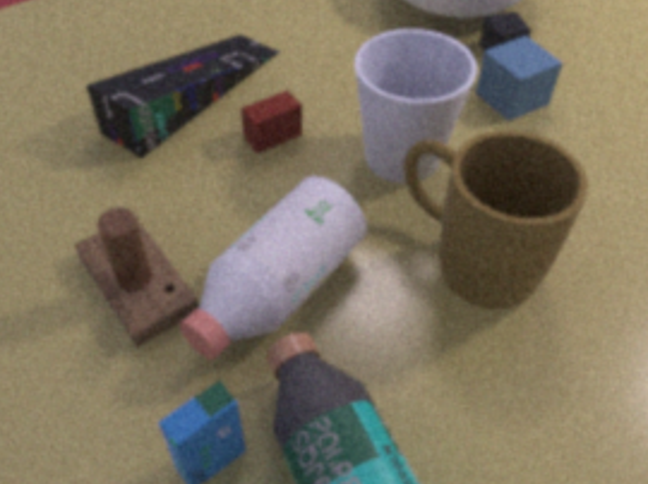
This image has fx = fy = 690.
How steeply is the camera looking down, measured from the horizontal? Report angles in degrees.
about 51 degrees

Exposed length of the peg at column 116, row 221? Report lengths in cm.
about 5.9 cm

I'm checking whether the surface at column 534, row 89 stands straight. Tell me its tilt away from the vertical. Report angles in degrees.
about 1 degree

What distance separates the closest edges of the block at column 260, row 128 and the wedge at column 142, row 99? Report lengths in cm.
about 5.2 cm

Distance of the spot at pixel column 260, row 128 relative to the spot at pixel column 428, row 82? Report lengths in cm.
about 13.7 cm

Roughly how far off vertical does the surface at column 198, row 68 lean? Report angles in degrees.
about 73 degrees

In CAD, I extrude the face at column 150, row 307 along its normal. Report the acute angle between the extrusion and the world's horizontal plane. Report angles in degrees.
about 89 degrees

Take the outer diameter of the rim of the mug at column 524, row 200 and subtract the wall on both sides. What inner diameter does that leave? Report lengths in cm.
about 7.0 cm

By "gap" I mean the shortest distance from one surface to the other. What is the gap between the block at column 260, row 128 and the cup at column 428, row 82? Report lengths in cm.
about 5.0 cm

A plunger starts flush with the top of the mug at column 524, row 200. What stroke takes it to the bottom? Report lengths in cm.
about 8.8 cm

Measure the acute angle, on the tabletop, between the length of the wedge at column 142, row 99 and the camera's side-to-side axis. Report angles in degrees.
about 54 degrees

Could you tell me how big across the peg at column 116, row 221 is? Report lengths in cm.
about 2.4 cm

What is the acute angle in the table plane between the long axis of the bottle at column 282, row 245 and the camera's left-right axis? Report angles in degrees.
about 52 degrees

